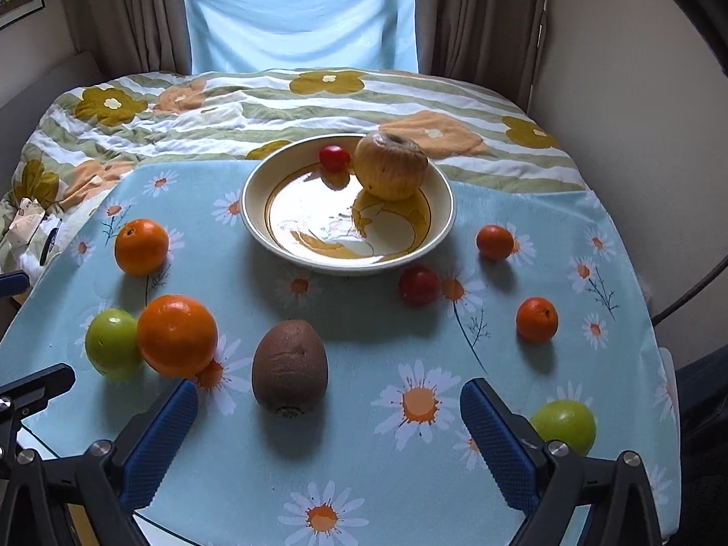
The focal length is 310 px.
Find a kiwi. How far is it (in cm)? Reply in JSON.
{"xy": [291, 371], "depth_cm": 18.0}
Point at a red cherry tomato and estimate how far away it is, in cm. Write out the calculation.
Location: (417, 286)
Endpoints: (403, 271), (432, 301)
Size in the image = √((432 - 403)² + (301 - 271)²) = 42 px
Real size ≈ 3.2 cm
Depth = focal length × real size / size in the image = 310 × 3.2 / 42 = 23.6 cm
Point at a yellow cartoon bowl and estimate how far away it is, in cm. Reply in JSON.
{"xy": [313, 218], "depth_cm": 29.0}
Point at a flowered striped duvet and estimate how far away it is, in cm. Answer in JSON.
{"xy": [93, 135], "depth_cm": 76.0}
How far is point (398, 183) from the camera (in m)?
0.260
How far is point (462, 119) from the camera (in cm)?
76.9
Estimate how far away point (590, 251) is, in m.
0.268
